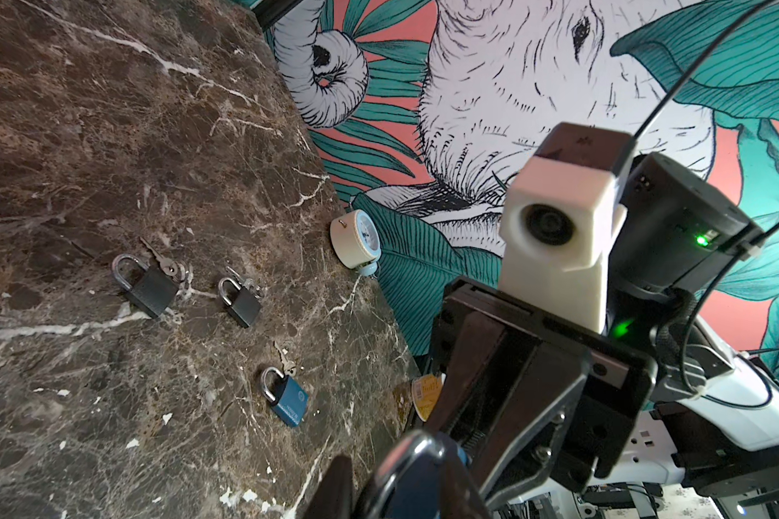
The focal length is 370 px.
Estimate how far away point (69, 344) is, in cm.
24.4
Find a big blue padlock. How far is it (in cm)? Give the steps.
Pixel: (286, 397)
Edges: (262, 372), (303, 416)
Apparent size = sqrt((303 - 262)^2 + (416 - 372)^2) = 60 px
Actual size ≈ 6.1 cm
Depth = focal length * actual size / apparent size = 370 * 6.1 / 60 = 37.6 cm
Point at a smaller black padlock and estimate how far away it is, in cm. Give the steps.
Pixel: (243, 307)
Edges: (219, 281), (255, 318)
Apparent size = sqrt((255 - 219)^2 + (318 - 281)^2) = 52 px
Actual size ≈ 5.0 cm
Depth = focal length * actual size / apparent size = 370 * 5.0 / 52 = 35.6 cm
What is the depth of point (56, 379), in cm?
23.2
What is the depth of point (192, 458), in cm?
29.0
